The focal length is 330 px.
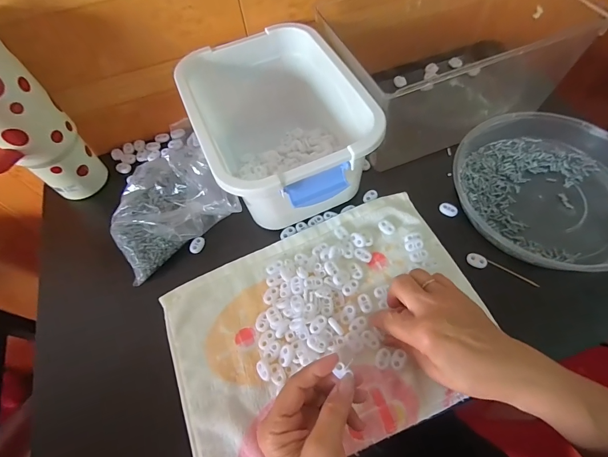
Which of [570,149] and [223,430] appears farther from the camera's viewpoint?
[570,149]

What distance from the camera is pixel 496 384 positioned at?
0.262 meters

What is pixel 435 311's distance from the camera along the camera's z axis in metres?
0.287

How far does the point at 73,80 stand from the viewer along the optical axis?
45.2cm

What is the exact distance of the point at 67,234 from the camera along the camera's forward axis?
1.590 ft

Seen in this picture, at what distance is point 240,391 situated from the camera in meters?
0.338

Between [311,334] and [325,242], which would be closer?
[311,334]

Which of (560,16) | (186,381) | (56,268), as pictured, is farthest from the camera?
(560,16)

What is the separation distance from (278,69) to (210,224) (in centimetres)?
25.1

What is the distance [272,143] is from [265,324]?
0.278m

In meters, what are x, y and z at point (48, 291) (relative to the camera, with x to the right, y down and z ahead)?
(-0.318, 0.079, 0.425)

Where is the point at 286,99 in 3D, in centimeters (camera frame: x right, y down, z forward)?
(-2.6, -19.8, 52.0)

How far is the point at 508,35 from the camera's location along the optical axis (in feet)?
1.903

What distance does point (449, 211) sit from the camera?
424mm

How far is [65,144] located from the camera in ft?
1.421

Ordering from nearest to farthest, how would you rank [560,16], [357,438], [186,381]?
[357,438], [186,381], [560,16]

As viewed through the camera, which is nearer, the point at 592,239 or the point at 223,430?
the point at 223,430

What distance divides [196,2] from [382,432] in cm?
52.5

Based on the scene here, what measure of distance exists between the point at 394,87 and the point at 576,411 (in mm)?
497

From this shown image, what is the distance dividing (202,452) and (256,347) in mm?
106

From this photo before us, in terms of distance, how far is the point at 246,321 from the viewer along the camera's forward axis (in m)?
0.376

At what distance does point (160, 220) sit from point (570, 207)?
517 millimetres

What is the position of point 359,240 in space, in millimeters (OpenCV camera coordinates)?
(68, 15, 402)
